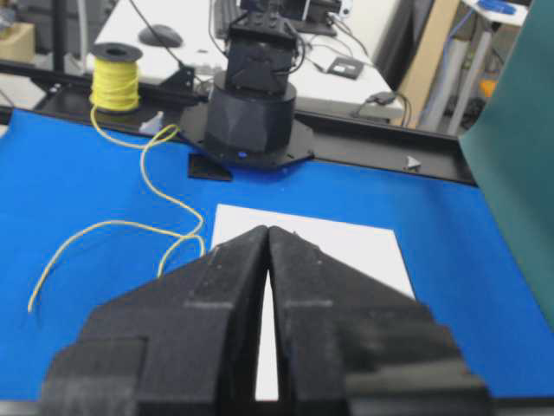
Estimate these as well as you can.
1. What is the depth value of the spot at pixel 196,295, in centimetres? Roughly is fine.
9
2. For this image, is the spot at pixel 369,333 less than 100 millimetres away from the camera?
yes
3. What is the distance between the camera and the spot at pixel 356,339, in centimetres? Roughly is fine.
7
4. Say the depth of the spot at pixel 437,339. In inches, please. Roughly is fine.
3
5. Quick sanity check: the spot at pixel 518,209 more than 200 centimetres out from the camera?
no
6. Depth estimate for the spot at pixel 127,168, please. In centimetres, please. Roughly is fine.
70
